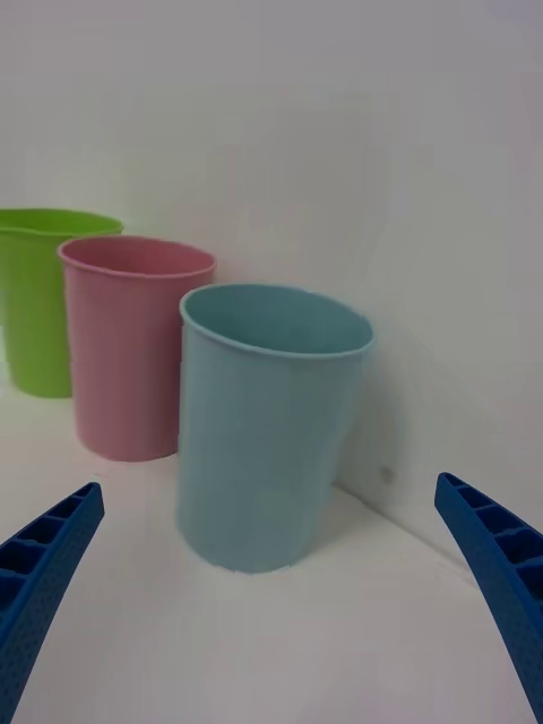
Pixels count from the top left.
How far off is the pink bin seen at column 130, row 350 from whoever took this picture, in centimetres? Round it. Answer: It's roughly 45 centimetres from the lens.
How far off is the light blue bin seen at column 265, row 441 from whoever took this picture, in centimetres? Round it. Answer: Roughly 34 centimetres.
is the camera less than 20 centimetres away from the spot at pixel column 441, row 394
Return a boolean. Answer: false
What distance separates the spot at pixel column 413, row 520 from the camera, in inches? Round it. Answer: Roughly 19 inches.
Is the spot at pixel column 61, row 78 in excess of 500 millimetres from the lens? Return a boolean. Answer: true
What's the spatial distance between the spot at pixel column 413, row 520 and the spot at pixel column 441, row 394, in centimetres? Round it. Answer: 15 centimetres or so.
